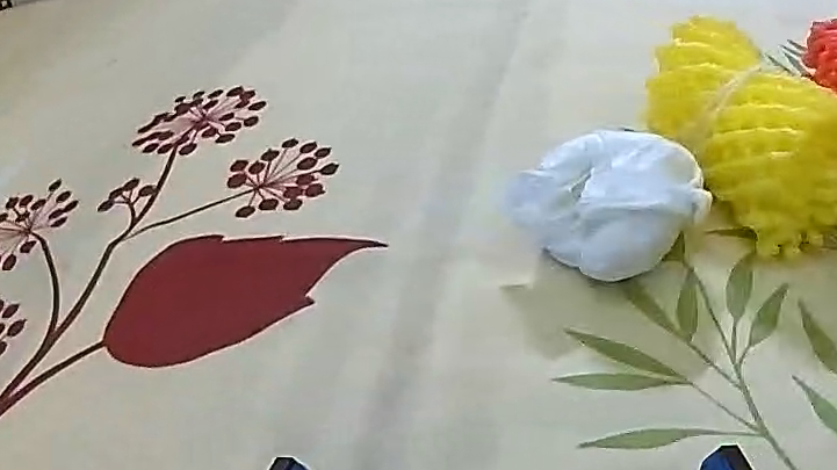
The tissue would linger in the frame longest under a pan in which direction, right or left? right
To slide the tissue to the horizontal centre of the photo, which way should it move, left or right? left
